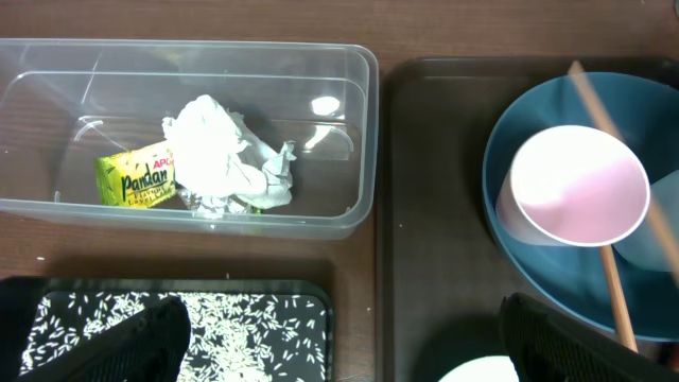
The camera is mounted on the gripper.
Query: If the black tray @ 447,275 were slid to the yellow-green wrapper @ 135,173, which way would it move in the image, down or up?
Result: up
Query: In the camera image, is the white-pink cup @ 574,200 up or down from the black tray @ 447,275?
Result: up
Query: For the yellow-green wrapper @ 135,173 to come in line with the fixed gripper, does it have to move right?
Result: Yes.
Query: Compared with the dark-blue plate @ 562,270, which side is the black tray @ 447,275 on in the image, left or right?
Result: left
